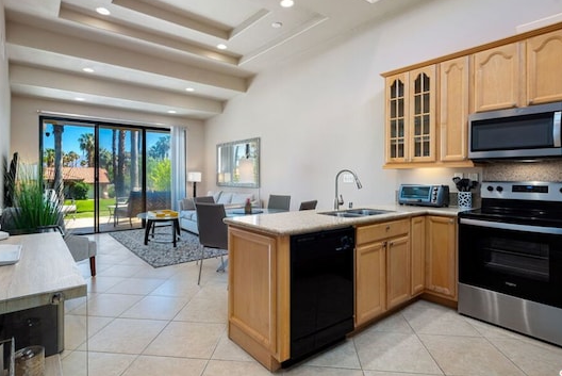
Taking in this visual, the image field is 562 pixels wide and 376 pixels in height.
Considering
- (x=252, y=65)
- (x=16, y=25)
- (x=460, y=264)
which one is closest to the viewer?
(x=460, y=264)

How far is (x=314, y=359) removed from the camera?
2.09 m

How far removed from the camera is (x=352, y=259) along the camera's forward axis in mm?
2257

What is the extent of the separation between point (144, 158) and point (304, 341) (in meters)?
6.33

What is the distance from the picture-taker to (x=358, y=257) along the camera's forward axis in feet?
7.55

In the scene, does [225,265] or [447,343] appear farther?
[225,265]

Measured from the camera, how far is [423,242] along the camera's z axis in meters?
2.98

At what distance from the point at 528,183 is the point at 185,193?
6.58 m

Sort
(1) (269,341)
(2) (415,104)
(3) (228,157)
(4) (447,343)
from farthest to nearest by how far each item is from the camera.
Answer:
(3) (228,157), (2) (415,104), (4) (447,343), (1) (269,341)

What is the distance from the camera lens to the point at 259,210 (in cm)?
475

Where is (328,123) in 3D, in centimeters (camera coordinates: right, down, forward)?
(68, -95, 453)

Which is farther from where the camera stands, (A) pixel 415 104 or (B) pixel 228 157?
(B) pixel 228 157

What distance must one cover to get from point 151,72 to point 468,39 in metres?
4.52

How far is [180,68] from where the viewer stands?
537cm

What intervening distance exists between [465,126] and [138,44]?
4458 mm

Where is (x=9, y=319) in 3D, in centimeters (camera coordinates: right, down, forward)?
(-167, 80, 184)

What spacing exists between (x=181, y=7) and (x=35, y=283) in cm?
387

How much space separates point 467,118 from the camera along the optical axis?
2.85 meters

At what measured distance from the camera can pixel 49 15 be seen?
3.61 meters

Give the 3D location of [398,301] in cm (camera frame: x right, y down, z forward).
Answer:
(99, 96, 270)

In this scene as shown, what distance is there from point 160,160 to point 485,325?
22.5 ft

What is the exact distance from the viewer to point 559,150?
2.37m

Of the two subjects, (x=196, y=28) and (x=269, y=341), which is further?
(x=196, y=28)
